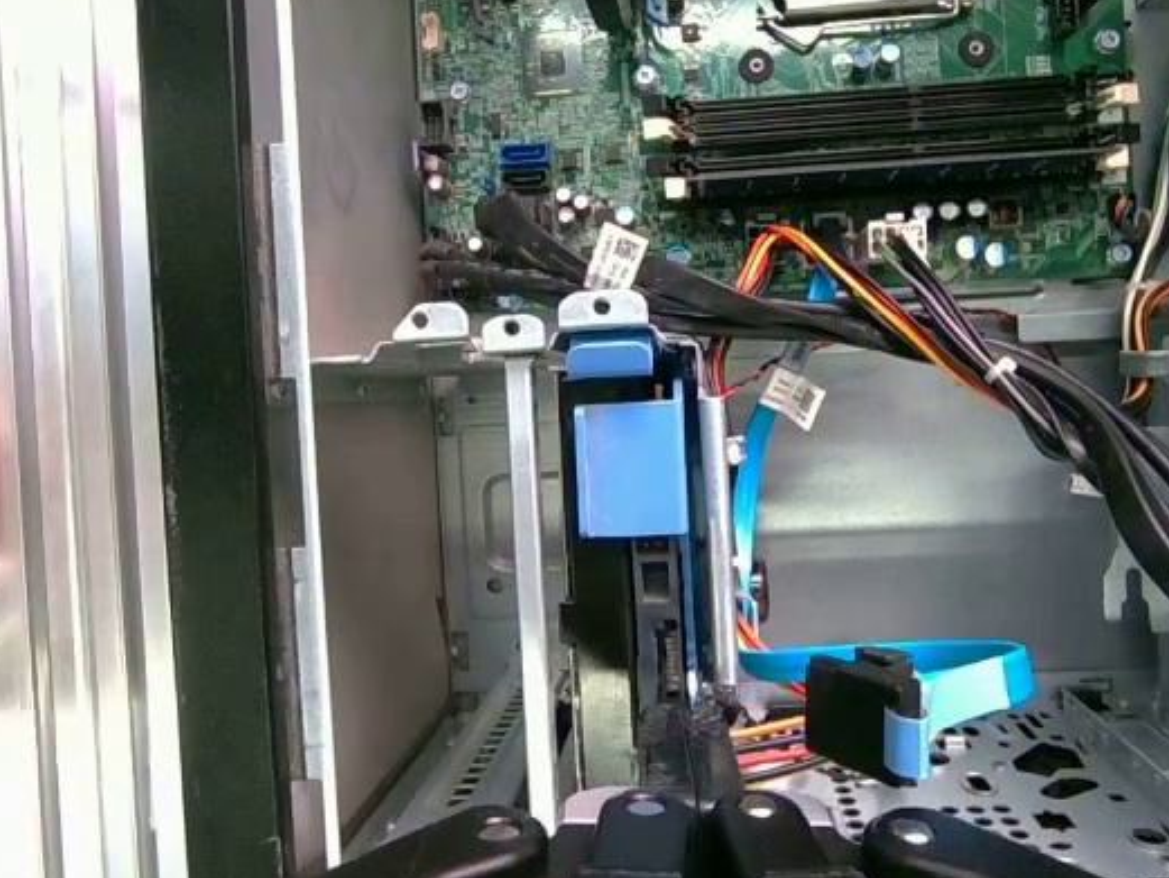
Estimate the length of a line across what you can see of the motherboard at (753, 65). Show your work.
Actual span ≈ 24.4 cm
Edges: (420, 65), (1127, 65)
Span in pixels = 1127 − 420 = 707 px
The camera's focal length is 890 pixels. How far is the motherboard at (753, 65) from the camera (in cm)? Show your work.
Depth = focal length × actual span / span in pixels = 890 × 24.4 / 707 = 30.7 cm
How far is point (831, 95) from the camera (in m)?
0.301
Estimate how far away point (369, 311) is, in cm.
25.9
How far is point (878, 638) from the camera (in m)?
0.323
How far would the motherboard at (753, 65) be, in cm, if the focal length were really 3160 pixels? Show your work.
Depth = focal length × actual span / span in pixels = 3160 × 24.4 / 707 = 109.1 cm
